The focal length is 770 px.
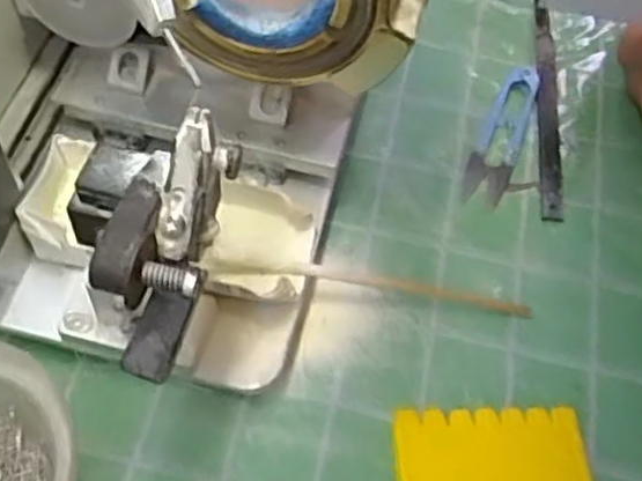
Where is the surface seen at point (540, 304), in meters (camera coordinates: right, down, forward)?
(0.108, 0.032, 0.385)

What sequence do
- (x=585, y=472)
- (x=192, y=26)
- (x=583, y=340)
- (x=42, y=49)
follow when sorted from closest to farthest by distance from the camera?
(x=192, y=26), (x=585, y=472), (x=583, y=340), (x=42, y=49)

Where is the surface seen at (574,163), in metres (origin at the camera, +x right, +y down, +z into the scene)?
(0.142, -0.043, 0.437)

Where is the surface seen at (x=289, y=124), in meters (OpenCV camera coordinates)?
(-0.015, -0.057, 0.376)

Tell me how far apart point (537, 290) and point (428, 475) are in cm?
11.7

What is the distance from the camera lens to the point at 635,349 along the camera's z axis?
37.6 cm

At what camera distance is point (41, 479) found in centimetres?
30.6

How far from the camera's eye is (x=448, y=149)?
434mm

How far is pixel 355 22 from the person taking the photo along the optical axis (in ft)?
0.917

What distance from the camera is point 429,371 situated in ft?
1.177

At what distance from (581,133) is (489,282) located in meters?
0.120

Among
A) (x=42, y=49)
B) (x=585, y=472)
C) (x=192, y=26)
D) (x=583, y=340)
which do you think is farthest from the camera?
(x=42, y=49)

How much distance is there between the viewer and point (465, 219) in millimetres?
409

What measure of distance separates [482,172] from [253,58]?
170mm

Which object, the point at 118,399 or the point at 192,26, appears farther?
the point at 118,399

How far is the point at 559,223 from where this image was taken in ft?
1.348

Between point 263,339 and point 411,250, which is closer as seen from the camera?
point 263,339

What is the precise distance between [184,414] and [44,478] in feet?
0.201

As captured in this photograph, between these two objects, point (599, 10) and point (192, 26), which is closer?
point (192, 26)

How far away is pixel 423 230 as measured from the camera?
0.402 metres

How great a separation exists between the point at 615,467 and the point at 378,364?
112 mm

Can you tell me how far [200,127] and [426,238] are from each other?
7.40 inches

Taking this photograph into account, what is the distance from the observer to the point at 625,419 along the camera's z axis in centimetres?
35.6
